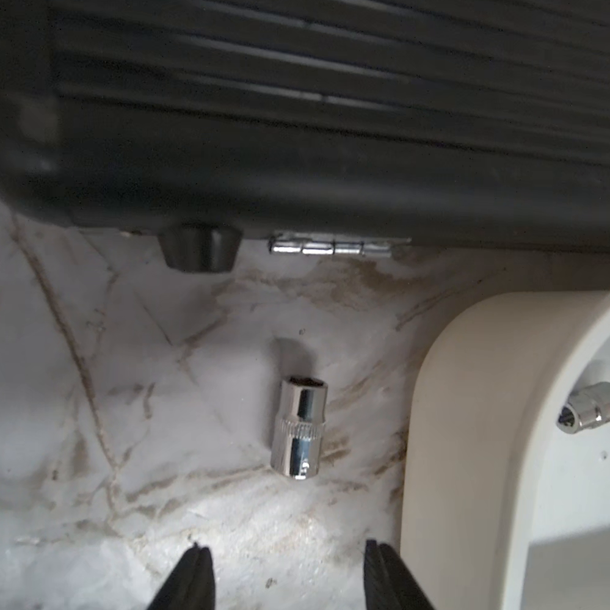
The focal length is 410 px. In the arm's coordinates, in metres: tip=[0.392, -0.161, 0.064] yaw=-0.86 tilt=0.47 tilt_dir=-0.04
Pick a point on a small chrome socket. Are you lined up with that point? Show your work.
Small chrome socket: at (299, 428)
Going straight down, the gripper lands at: (244, 468)
Error right in the picture ≈ 0.015 m
Error up in the picture ≈ 0.017 m
Picture right, in the arm's axes = (cos(yaw), sin(yaw)) = (cos(-0.86), sin(-0.86)) = (0.652, -0.758)
Picture up, in the arm's axes = (-sin(yaw), cos(yaw)) = (0.758, 0.652)
Move = error right × picture right + error up × picture up = 0.015 × (0.652, -0.758) + 0.017 × (0.758, 0.652) = (0.023, 0.000) m
Goal = tip + move = (0.392, -0.161) + (0.023, 0.000) = (0.415, -0.161) m
Distance to move = √(0.023² + 0.000²) = 0.023 m
Lined up (within 0.02 m)? 0.023 ≥ 0.02, so no
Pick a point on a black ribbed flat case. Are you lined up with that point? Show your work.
Black ribbed flat case: at (410, 112)
Going straight down, the gripper lands at: (244, 468)
Error right in the picture ≈ 0.018 m
Error up in the picture ≈ 0.090 m
Picture right, in the arm's axes = (cos(yaw), sin(yaw)) = (cos(-0.86), sin(-0.86)) = (0.652, -0.758)
Picture up, in the arm's axes = (-sin(yaw), cos(yaw)) = (0.758, 0.652)
Move = error right × picture right + error up × picture up = 0.018 × (0.652, -0.758) + 0.090 × (0.758, 0.652) = (0.080, 0.045) m
Goal = tip + move = (0.392, -0.161) + (0.080, 0.045) = (0.472, -0.116) m
Distance to move = √(0.080² + 0.045²) = 0.092 m
Lined up (within 0.02 m)? 0.092 ≥ 0.02, so no
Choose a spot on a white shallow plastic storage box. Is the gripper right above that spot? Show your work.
White shallow plastic storage box: at (461, 428)
Going straight down, the gripper lands at: (244, 468)
Error right in the picture ≈ 0.054 m
Error up in the picture ≈ 0.022 m
Picture right, in the arm's axes = (cos(yaw), sin(yaw)) = (cos(-0.86), sin(-0.86)) = (0.652, -0.758)
Picture up, in the arm's axes = (-sin(yaw), cos(yaw)) = (0.758, 0.652)
Move = error right × picture right + error up × picture up = 0.054 × (0.652, -0.758) + 0.022 × (0.758, 0.652) = (0.052, -0.027) m
Goal = tip + move = (0.392, -0.161) + (0.052, -0.027) = (0.444, -0.188) m
Distance to move = √(0.052² + (-0.027)²) = 0.059 m
Lined up (within 0.02 m)? 0.059 ≥ 0.02, so no
